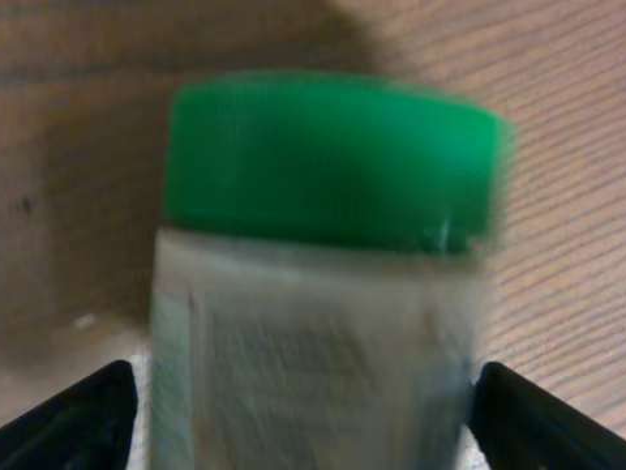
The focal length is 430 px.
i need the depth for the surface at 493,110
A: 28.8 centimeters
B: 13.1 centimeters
B
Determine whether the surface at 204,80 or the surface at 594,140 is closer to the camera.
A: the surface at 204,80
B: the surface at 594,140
A
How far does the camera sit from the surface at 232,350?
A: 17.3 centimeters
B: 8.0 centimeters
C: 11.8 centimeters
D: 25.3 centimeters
B
